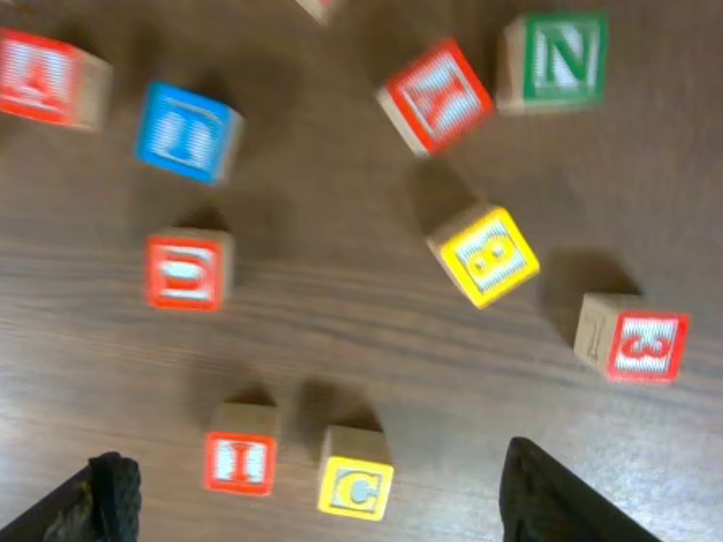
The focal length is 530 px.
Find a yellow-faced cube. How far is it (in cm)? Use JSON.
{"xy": [480, 245], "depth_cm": 21.2}
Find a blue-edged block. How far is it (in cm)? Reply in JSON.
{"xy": [192, 124], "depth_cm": 20.4}
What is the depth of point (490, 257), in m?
0.213
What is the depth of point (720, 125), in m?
0.225
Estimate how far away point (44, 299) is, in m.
0.256
